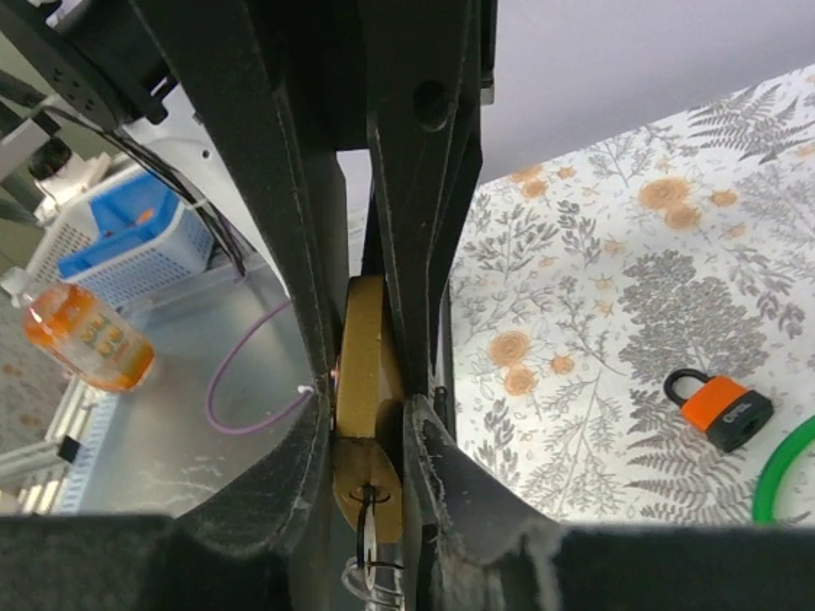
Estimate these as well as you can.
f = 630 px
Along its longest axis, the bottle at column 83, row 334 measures 203 millimeters.
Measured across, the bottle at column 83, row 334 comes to 87 millimeters.
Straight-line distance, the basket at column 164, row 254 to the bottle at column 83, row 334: 179 millimeters.
